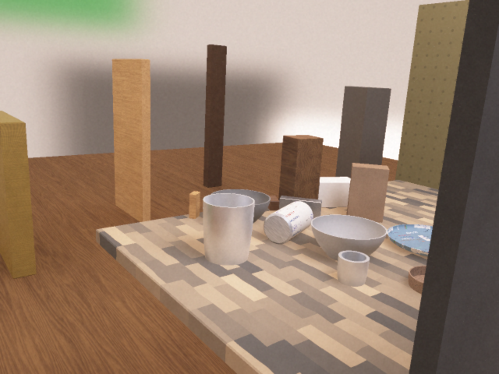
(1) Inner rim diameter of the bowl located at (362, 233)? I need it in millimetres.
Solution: 140 millimeters.
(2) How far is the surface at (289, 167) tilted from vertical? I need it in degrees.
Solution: 0 degrees.
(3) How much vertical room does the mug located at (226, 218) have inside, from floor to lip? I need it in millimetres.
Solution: 105 millimeters.
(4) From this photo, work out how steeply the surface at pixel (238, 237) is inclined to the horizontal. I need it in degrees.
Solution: 86 degrees.
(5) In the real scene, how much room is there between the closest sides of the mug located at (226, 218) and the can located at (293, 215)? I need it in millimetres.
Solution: 42 millimeters.
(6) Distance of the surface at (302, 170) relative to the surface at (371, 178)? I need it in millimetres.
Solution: 168 millimeters.
